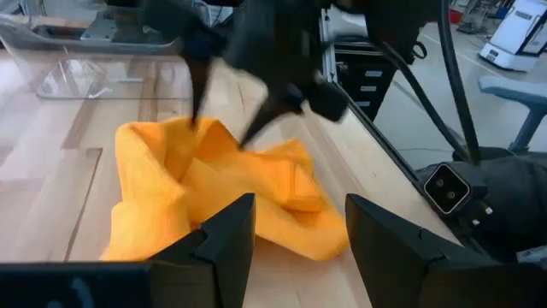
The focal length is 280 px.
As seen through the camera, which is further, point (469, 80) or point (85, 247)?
point (469, 80)

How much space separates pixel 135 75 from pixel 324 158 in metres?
0.34

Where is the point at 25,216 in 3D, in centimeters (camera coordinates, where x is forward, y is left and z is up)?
(24.1, 22.1, -5.2)

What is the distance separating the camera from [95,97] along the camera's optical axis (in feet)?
1.28

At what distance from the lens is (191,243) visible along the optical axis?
6.6 cm

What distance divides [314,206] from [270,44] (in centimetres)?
14.6

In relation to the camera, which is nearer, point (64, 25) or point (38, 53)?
point (38, 53)

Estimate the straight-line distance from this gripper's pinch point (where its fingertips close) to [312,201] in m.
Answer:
0.14

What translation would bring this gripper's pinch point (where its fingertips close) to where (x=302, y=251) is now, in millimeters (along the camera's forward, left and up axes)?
(111, -11, -57)

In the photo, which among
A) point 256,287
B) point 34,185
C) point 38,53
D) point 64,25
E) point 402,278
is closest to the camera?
point 402,278

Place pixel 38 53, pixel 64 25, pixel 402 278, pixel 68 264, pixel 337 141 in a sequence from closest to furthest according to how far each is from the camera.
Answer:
pixel 68 264, pixel 402 278, pixel 337 141, pixel 38 53, pixel 64 25

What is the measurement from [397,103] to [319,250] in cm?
247.6

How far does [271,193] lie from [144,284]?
0.23 m

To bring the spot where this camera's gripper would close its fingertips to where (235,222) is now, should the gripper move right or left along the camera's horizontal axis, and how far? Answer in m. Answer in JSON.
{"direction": "left", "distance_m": 0.022}

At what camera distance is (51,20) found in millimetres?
534

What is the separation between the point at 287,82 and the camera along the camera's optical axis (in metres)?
0.19

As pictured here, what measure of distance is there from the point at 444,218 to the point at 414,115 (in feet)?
7.35

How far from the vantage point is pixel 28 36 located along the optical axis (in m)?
0.49

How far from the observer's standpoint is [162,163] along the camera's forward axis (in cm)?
23.4

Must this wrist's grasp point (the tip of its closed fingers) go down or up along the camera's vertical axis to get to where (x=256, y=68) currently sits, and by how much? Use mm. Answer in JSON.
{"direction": "up", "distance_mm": 77}

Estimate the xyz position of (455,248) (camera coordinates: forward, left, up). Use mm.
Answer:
(64, -42, -21)

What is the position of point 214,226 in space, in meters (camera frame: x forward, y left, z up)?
(0.076, 0.017, -0.019)

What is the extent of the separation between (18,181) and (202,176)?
183mm

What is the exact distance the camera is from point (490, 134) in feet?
7.32

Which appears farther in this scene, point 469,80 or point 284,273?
point 469,80

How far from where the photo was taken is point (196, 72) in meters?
0.23

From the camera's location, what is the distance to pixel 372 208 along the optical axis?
0.294 ft
